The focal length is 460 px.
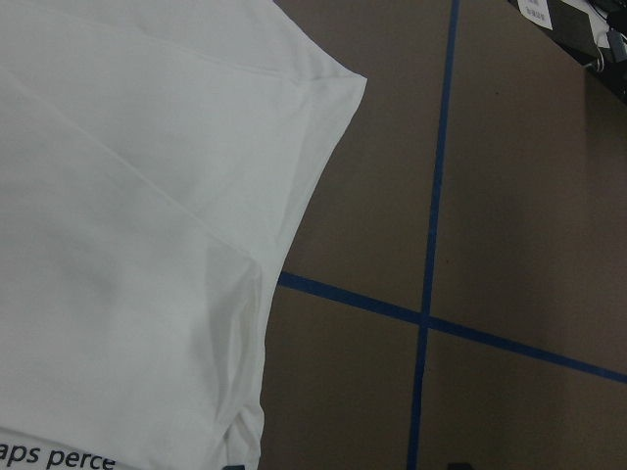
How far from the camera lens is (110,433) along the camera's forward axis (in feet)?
0.78

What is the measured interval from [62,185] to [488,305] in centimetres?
36.2

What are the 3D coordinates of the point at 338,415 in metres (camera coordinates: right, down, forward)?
(0.017, 0.124, 0.317)

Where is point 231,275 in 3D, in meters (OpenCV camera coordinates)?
(-0.052, 0.024, 0.290)

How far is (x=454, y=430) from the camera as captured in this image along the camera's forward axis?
0.38 metres

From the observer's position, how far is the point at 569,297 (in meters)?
0.51

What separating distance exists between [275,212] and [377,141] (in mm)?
123

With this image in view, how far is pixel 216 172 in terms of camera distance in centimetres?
29.7

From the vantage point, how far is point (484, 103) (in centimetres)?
47.9

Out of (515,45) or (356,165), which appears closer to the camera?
(356,165)

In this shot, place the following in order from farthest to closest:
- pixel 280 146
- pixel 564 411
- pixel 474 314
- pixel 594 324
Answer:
pixel 594 324
pixel 564 411
pixel 474 314
pixel 280 146

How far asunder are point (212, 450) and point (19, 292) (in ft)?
0.45

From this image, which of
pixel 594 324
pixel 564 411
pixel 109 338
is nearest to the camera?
pixel 109 338

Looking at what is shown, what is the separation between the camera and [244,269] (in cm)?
29.5

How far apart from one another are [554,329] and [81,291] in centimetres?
45.1

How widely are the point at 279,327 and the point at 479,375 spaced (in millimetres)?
207

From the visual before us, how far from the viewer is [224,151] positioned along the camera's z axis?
0.30 m

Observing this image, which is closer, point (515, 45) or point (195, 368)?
point (195, 368)

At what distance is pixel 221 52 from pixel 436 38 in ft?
0.79

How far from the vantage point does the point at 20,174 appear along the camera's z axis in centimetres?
23.6

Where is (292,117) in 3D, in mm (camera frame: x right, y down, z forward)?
(-16, -89, 336)

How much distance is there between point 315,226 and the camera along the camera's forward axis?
33.5cm

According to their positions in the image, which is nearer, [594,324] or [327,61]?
[327,61]
